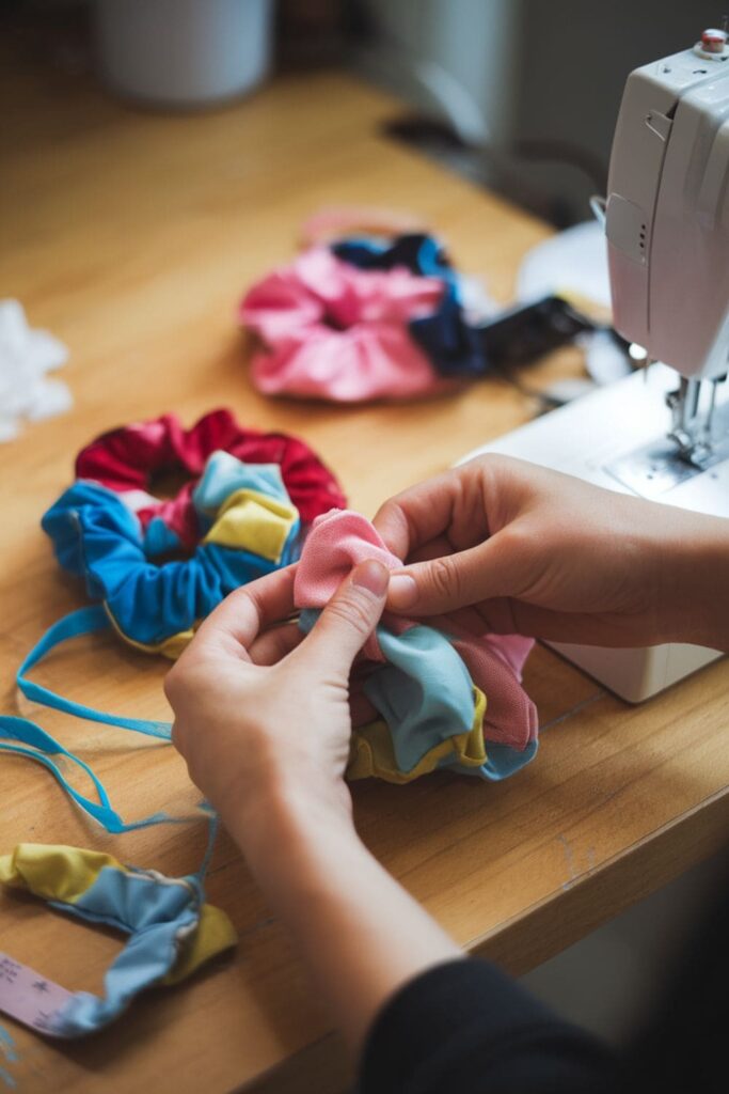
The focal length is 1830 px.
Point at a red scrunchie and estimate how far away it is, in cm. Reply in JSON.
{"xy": [191, 455], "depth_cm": 80.7}
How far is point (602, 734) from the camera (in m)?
0.71
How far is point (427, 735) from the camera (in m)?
0.66
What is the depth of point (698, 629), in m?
0.68
